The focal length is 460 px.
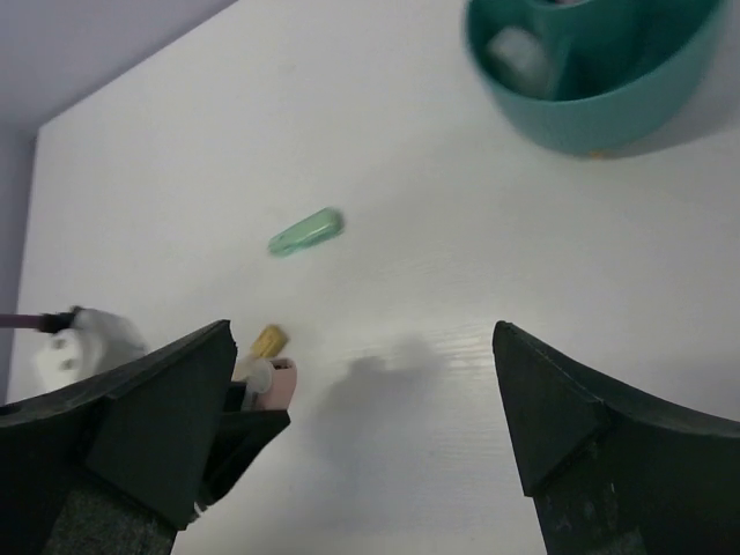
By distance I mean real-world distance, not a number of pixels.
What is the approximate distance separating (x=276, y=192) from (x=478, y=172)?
215 mm

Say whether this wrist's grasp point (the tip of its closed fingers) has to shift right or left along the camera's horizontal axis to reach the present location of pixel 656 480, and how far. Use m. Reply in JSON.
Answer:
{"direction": "right", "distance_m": 0.043}

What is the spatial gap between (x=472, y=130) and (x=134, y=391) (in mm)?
351

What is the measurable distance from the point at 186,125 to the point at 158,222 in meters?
0.128

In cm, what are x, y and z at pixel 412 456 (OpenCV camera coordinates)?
(2.5, 14.3, 35.7)

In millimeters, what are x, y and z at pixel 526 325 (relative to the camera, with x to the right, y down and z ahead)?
(108, 38, 334)

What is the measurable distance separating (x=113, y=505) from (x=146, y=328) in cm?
50.9

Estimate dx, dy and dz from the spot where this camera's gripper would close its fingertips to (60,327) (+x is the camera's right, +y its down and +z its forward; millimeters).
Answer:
(-167, 10, 93)

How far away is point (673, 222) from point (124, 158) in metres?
0.652

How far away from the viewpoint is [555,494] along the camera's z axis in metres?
0.096

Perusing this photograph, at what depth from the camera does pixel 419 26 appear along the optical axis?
429 mm

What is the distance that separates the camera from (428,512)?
1.125 ft

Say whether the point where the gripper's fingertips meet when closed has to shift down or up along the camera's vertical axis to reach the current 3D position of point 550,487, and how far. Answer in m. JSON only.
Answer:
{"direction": "down", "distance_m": 0.028}

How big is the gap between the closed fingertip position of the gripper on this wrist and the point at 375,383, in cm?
24.5

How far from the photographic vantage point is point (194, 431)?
11.7cm

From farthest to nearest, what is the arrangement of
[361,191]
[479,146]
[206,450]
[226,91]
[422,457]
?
[226,91], [361,191], [479,146], [422,457], [206,450]

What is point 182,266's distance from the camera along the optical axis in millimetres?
525

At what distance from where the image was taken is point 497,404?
33.4 centimetres

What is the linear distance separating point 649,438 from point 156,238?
0.589 meters

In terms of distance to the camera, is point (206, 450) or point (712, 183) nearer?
point (206, 450)

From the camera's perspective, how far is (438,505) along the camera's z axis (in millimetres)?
341

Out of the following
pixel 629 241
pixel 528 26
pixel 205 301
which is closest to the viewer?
pixel 528 26

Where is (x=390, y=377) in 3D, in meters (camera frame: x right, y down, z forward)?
(0.008, 0.086, 0.377)

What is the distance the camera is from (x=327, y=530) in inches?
14.95

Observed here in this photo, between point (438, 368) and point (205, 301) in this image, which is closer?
point (438, 368)

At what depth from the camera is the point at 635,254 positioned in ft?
1.011
